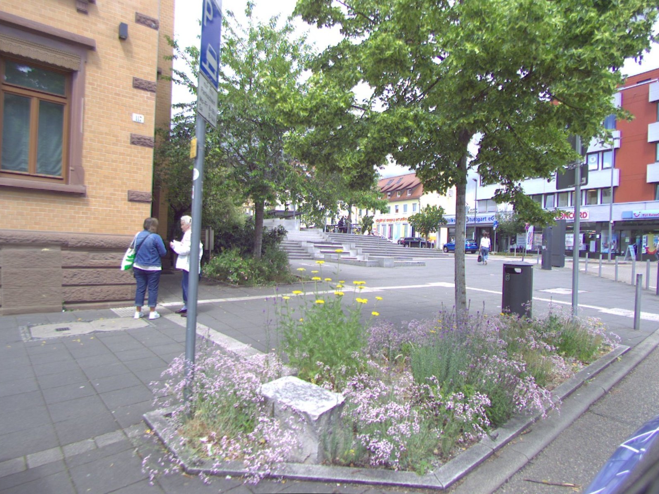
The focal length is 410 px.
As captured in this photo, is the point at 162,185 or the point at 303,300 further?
the point at 162,185

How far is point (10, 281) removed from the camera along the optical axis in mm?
6638

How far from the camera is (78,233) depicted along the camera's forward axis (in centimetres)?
711

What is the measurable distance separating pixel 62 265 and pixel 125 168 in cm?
205

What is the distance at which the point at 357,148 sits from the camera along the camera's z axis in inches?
163

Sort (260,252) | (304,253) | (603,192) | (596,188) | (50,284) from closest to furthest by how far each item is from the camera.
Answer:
(50,284) → (260,252) → (304,253) → (603,192) → (596,188)

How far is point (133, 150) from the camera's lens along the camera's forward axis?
306 inches

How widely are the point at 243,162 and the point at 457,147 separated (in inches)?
255

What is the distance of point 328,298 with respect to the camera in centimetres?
901

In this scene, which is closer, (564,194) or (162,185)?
(162,185)

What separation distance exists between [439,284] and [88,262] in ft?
30.0

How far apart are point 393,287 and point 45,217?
8.13m

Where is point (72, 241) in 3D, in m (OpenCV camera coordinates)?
(-4.56, -0.10, 7.01)

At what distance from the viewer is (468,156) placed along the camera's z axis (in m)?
5.52

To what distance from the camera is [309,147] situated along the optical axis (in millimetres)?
4770

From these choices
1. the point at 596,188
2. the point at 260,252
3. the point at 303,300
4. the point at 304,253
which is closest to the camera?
the point at 303,300

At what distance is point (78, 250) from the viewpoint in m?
7.13

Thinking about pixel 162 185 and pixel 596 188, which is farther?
pixel 596 188

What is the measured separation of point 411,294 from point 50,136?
8190 millimetres

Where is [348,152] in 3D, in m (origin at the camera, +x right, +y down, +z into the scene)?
(0.18, -0.90, 4.06)

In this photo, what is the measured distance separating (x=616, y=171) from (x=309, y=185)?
4214cm

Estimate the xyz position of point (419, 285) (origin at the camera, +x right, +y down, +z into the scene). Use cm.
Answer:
(255, 106, 1177)

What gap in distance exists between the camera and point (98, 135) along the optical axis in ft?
24.1
